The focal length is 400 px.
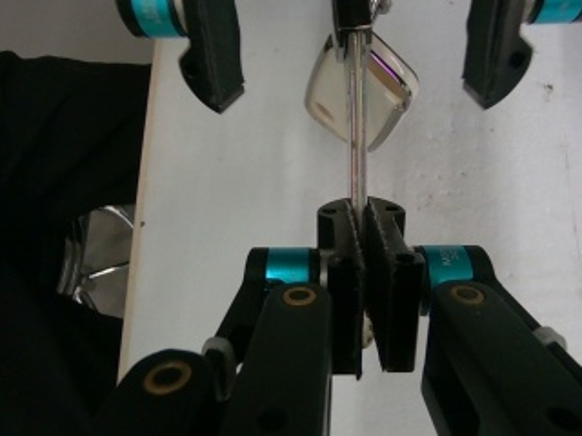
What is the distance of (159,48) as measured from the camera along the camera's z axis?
0.271 meters

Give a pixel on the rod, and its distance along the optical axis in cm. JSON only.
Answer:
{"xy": [355, 118], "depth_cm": 10.2}

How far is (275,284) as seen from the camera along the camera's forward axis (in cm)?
7.6

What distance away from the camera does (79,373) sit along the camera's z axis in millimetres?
318

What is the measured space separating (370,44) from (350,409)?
185 millimetres

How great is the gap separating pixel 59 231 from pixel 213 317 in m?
0.308

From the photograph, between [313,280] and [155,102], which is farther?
[155,102]

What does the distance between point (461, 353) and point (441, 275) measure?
0.72 inches

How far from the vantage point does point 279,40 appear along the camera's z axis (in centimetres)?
26.7

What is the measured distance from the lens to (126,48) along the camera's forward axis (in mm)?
1079

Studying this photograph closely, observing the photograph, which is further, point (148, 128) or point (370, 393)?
point (148, 128)

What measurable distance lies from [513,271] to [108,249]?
0.836m

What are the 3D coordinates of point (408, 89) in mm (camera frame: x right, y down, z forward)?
(37, -41, 123)

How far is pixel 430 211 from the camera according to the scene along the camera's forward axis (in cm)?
23.4

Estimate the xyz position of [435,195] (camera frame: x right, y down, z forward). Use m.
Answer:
(0.089, -0.014, 0.237)

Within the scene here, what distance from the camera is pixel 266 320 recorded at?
2.43 inches

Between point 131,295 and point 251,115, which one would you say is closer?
point 131,295

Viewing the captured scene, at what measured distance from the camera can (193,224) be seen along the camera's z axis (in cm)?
24.0
